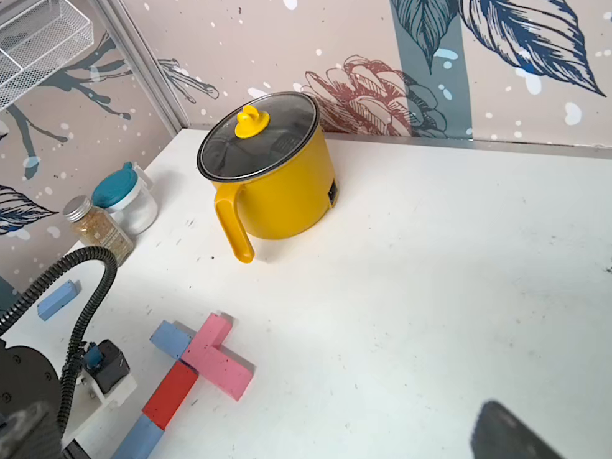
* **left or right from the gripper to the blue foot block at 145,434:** left
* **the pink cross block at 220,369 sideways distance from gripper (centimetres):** 5.0 to the left
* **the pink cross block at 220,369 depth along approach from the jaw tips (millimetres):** 259
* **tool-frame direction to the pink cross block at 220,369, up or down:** down
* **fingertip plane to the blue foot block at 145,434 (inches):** 8.6
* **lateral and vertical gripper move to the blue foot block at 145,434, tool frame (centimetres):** 12.6 to the left / 32.3 down
